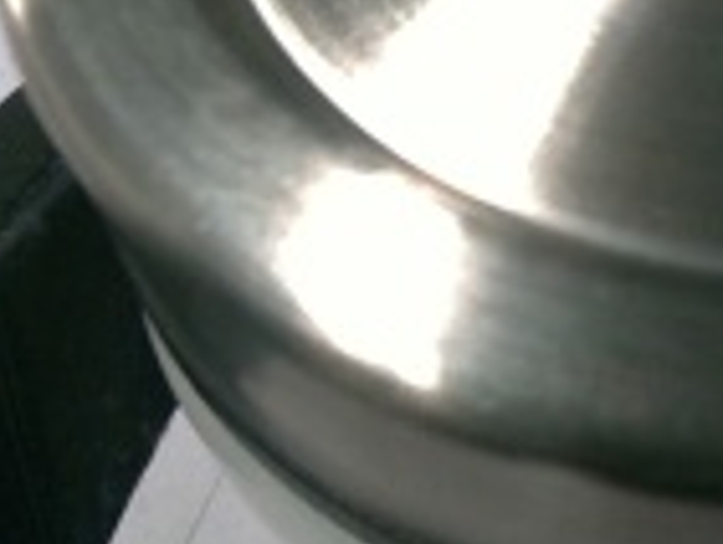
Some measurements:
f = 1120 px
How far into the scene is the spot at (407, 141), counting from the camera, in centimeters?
Roughly 6.2 cm.

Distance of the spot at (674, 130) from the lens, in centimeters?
Its depth is about 5.9 cm.

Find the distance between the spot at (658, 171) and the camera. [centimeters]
About 5.9 cm from the camera.

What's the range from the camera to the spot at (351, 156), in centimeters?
Roughly 6.0 cm.

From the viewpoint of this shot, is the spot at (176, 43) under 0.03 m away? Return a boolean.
false

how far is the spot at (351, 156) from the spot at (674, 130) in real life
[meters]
Roughly 0.018 m.

